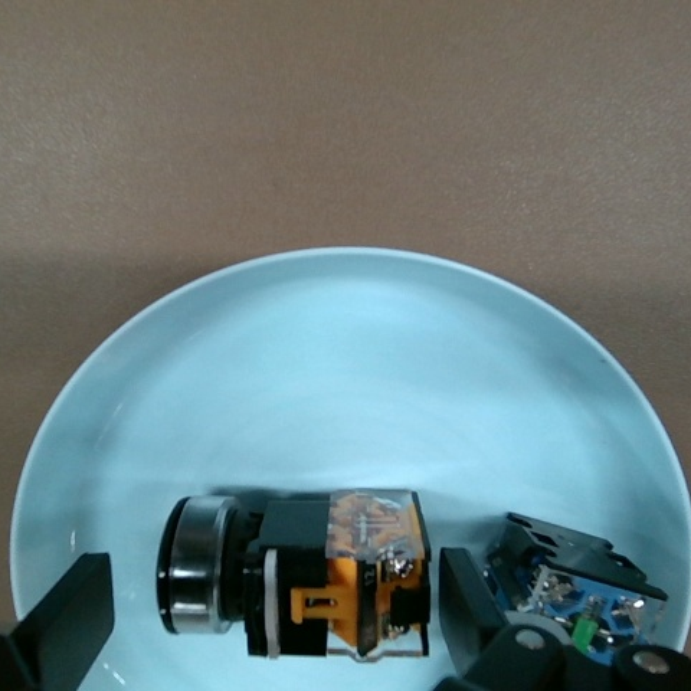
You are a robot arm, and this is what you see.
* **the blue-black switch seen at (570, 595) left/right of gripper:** right
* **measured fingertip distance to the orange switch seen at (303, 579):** 1.4 in
